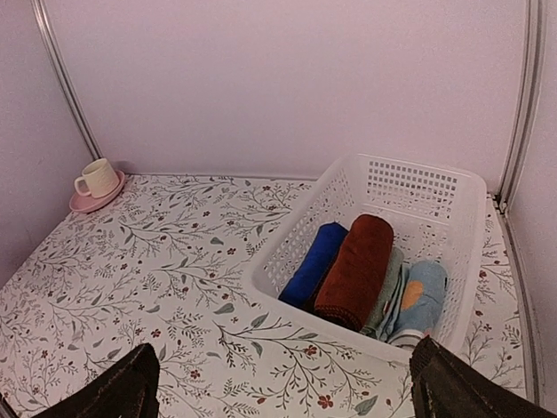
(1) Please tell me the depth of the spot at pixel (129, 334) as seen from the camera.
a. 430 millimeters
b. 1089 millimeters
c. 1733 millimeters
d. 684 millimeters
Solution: a
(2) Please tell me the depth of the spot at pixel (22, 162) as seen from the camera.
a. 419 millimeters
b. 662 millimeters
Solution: b
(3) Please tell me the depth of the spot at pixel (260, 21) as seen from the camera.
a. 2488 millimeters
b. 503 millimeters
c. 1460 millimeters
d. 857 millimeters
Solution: b
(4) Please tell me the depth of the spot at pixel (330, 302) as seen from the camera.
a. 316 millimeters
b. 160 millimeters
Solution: a
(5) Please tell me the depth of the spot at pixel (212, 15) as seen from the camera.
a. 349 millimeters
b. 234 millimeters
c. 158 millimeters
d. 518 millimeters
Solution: d
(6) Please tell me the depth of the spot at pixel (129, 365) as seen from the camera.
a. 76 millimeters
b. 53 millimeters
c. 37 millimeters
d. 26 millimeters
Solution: a
